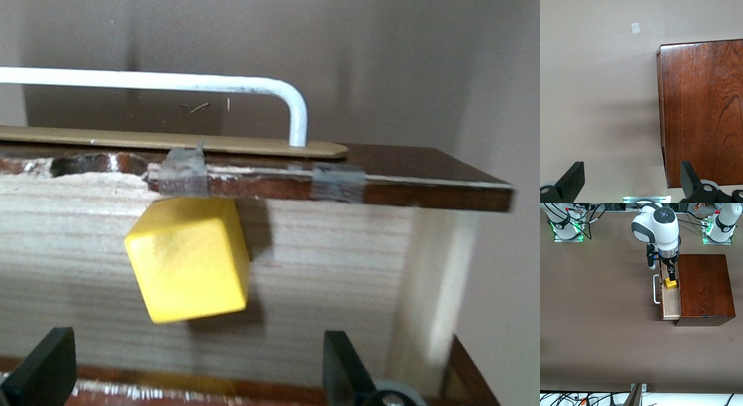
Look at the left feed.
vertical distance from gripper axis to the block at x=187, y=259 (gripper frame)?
up by 2.1 centimetres

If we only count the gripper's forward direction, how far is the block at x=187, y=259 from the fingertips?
roughly 4.1 centimetres

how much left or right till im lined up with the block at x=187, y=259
left by 1.0 centimetres

